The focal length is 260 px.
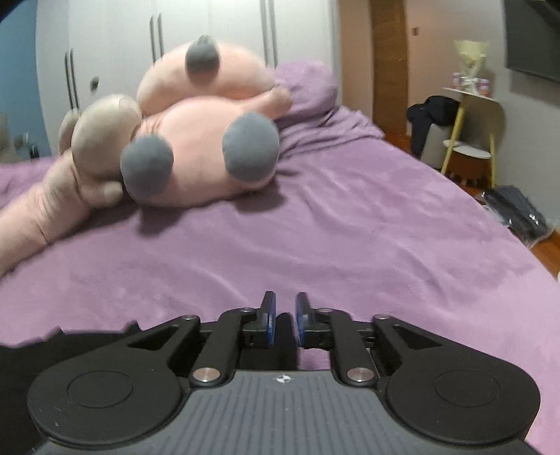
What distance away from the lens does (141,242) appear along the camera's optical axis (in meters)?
0.377

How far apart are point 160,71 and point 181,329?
0.578 metres

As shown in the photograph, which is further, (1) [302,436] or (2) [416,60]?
(2) [416,60]

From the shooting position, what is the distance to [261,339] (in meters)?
0.090

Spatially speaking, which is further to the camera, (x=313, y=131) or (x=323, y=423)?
(x=313, y=131)

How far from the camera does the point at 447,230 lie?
1.061 ft

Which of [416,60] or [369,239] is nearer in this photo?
[369,239]

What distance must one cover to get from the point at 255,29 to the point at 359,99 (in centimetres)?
214.1

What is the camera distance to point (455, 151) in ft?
4.803

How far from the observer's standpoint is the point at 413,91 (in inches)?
88.61

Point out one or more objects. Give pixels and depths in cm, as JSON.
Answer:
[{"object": "bed cover", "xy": [350, 245], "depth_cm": 31.6}, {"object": "side table", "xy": [471, 151], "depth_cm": 142.0}]

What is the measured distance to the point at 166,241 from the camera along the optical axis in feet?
1.213

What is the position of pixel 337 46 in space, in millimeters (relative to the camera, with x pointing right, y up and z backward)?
(398, 1401, -1516)

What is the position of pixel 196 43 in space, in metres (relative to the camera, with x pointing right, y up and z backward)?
(-0.182, 0.405, -0.413)

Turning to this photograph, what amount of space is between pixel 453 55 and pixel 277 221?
2.397 metres

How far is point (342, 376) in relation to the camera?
56mm

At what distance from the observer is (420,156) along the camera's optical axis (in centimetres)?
182.4

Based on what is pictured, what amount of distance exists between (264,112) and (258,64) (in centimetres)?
16.1
